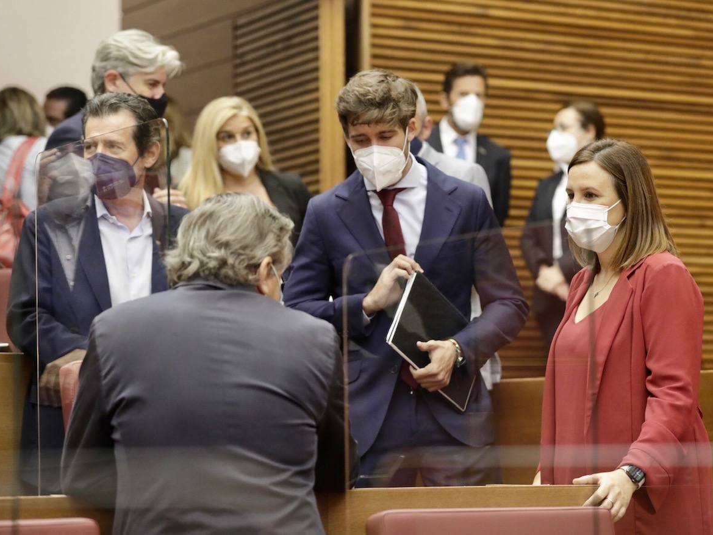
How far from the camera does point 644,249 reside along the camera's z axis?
5.19 metres

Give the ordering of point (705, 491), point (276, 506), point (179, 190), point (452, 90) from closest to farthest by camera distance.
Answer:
point (276, 506), point (705, 491), point (179, 190), point (452, 90)

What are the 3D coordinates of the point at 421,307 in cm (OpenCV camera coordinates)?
(16, 10, 536)

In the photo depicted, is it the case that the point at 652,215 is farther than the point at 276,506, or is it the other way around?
the point at 652,215

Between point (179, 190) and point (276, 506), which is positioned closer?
point (276, 506)

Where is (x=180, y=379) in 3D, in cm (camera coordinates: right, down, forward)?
(-34, 22, 412)

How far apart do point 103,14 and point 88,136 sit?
5529mm

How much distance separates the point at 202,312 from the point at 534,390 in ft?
4.51

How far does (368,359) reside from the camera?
16.8 feet

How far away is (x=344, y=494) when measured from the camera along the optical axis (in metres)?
4.54

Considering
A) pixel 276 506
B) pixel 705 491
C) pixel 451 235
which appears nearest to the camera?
pixel 276 506

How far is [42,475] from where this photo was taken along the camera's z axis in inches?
180

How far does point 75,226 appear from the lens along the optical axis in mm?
5536

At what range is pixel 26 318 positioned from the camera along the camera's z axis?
5.46m

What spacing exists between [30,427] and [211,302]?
825mm

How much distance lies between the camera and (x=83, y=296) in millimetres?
5427

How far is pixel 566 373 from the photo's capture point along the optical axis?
16.3 ft

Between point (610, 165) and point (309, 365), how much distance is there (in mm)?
1355

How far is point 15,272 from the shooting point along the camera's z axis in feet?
18.5

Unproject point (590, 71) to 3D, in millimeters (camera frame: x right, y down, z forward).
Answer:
(1349, -1128, 12305)

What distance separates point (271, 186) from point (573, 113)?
248 centimetres

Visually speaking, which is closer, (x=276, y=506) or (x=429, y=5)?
(x=276, y=506)

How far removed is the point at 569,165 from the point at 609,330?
2.35 ft
